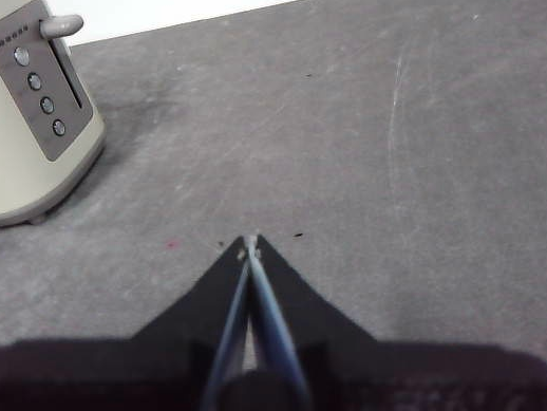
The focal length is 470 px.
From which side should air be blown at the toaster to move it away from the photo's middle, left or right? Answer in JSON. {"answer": "right"}
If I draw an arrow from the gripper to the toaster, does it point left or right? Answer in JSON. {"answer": "left"}
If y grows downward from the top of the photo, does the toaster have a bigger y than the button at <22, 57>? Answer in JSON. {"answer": "yes"}
